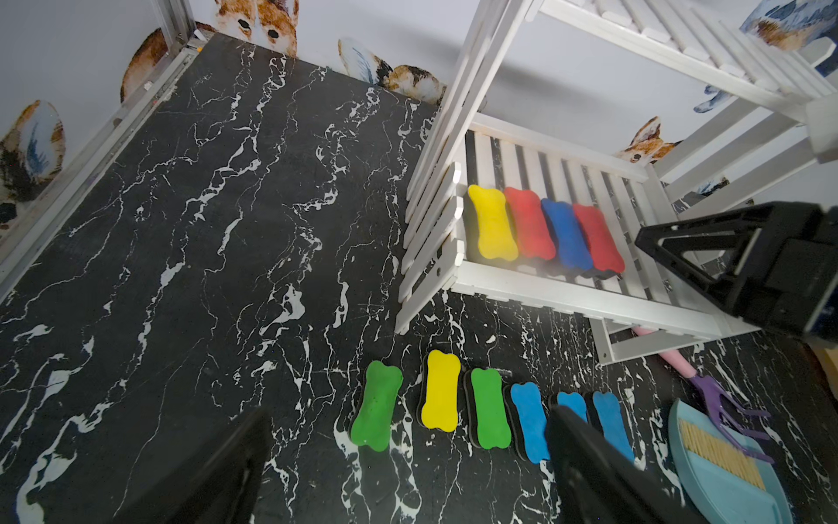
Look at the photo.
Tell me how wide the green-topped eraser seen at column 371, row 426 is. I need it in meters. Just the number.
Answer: 0.031
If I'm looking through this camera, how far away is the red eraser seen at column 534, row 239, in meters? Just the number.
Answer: 0.251
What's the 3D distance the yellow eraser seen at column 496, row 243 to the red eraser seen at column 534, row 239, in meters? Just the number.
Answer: 0.038
